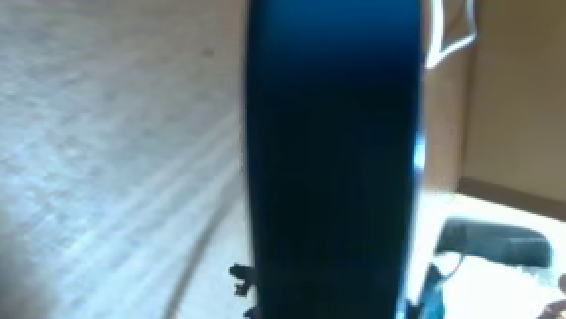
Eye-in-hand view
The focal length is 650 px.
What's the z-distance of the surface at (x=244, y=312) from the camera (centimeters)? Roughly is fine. Around 26 centimeters
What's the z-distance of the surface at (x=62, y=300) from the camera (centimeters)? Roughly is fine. Around 16 centimeters
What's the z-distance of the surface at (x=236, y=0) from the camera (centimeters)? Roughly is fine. Around 21 centimeters
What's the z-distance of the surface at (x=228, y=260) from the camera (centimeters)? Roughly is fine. Around 24 centimeters
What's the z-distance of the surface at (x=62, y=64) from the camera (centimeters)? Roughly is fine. Around 14 centimeters
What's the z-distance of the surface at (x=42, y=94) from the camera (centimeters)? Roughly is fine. Around 14 centimeters
